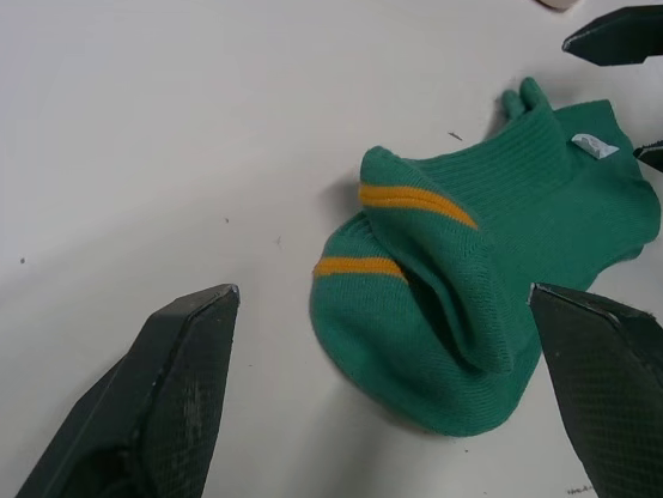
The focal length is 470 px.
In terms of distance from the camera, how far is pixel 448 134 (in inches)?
9.46

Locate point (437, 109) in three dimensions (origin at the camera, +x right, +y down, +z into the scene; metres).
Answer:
(0.055, -0.073, 0.245)

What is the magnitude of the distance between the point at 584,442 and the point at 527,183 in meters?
0.171

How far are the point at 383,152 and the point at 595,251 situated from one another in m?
0.138

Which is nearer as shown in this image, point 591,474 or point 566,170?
point 591,474

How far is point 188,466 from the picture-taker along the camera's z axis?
71 mm

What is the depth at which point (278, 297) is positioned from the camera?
0.156 meters

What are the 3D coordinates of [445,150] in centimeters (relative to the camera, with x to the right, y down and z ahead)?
(5.7, -4.9, 23.4)

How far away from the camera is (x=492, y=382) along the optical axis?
153 mm

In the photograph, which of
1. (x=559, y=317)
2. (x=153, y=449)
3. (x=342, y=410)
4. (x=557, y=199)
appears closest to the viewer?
(x=153, y=449)

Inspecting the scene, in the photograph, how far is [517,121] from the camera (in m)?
0.236

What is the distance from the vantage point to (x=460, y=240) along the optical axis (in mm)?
144

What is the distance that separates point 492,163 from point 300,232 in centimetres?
10.6

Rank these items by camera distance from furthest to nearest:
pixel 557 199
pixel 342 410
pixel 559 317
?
pixel 557 199 → pixel 342 410 → pixel 559 317

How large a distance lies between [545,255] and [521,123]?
69 millimetres

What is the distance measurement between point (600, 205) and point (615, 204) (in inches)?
0.53

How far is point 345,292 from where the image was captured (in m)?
0.157

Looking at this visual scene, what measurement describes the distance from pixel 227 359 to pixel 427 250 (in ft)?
0.257

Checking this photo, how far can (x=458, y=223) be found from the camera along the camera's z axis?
0.481 feet

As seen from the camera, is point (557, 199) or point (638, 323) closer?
point (638, 323)

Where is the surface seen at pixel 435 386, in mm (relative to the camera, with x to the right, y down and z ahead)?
(33, 43, 148)

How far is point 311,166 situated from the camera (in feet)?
0.614

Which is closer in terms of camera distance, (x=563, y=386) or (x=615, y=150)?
(x=563, y=386)
